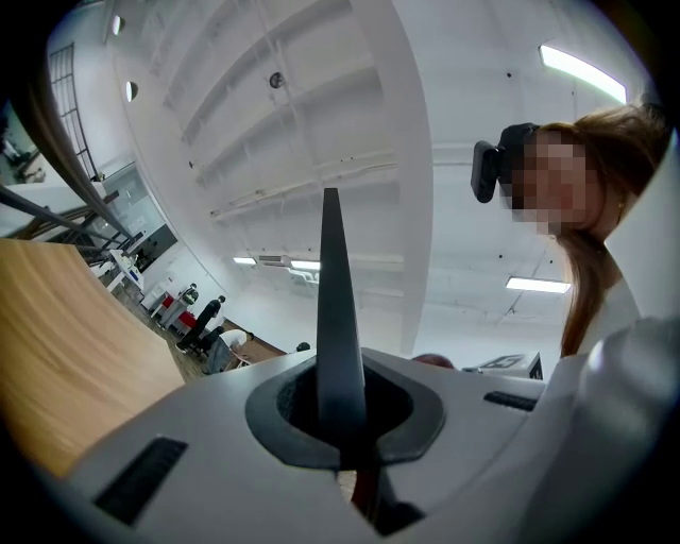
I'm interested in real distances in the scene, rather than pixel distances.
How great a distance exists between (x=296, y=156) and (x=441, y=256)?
3.10m

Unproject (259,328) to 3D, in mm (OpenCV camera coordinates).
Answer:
(-2352, 1748, 4368)

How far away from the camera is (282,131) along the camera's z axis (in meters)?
2.18

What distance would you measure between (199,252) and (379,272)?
5.92 metres

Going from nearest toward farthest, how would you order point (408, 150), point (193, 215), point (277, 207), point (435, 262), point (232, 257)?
point (408, 150) < point (435, 262) < point (277, 207) < point (193, 215) < point (232, 257)

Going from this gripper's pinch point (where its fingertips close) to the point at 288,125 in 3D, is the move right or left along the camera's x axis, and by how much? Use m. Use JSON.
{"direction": "left", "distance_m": 0.846}

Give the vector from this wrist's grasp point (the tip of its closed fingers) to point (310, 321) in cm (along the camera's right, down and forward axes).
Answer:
(-75.8, 131.9, 406.2)

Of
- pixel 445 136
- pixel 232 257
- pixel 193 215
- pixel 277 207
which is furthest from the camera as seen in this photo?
pixel 232 257

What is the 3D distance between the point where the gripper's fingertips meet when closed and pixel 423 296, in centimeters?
174.2

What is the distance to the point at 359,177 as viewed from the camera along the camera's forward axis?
228.3 centimetres

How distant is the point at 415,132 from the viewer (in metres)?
0.70

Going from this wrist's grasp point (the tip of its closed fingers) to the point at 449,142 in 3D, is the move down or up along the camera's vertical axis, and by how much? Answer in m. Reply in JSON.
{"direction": "up", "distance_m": 1.665}

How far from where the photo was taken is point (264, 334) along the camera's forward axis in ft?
13.80

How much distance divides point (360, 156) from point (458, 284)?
9.559ft

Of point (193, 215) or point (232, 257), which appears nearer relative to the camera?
point (193, 215)

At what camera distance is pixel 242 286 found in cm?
606.4

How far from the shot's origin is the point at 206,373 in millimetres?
2691

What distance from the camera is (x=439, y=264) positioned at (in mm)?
2696

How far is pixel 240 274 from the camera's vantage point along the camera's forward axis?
5.95 m

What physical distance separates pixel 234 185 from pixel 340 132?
3156 mm

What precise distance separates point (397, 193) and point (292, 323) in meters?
3.98

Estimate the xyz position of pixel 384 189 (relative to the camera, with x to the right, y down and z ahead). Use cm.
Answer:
(69.3, -123.7, 226.4)

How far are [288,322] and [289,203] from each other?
10.249 ft

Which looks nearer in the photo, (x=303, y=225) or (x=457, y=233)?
(x=457, y=233)

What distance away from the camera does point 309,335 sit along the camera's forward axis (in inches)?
152.93

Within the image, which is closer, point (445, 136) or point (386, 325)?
point (445, 136)

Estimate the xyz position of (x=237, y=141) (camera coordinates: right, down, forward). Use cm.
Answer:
(-220.1, -280.1, 259.6)
